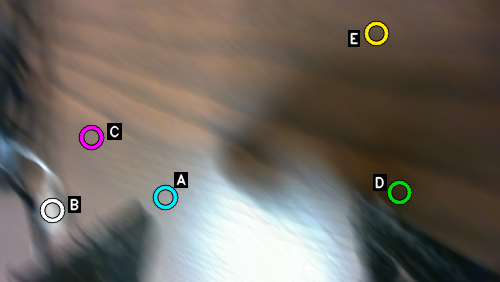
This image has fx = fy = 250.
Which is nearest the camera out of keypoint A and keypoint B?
keypoint A
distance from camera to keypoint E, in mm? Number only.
95
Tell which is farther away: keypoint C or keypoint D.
keypoint C
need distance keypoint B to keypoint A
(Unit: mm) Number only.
96
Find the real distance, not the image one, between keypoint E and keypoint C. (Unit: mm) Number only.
161
